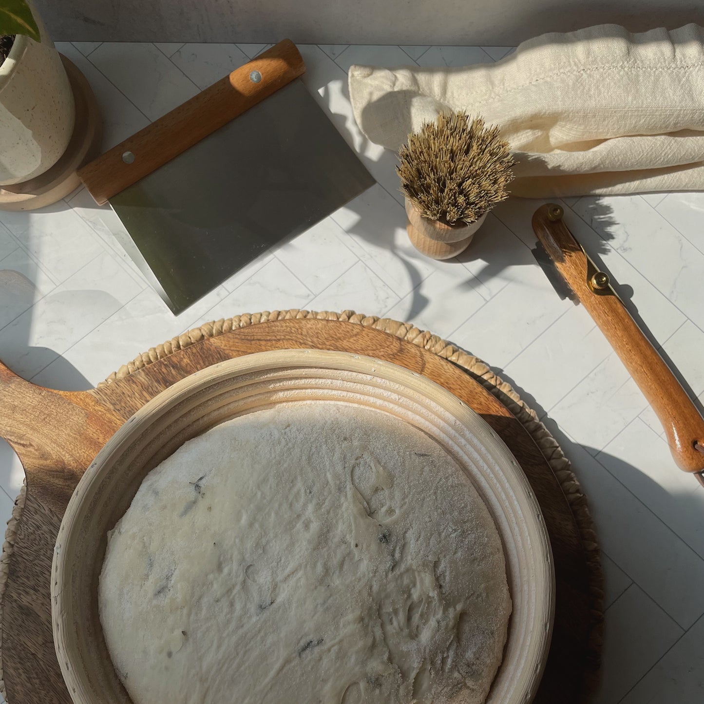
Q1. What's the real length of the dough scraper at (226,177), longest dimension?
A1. Approximately 14.6 cm.

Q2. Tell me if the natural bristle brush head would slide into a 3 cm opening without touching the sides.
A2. No.

